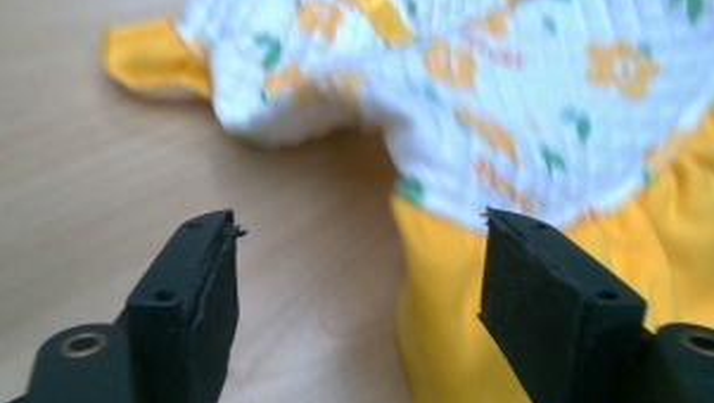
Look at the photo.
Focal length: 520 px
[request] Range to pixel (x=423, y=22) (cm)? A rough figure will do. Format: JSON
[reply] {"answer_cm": 27}
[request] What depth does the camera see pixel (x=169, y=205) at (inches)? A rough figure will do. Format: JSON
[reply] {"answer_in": 7}
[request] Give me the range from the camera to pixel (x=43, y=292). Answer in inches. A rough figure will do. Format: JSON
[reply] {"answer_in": 6}
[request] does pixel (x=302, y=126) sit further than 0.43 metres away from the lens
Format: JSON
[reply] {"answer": false}
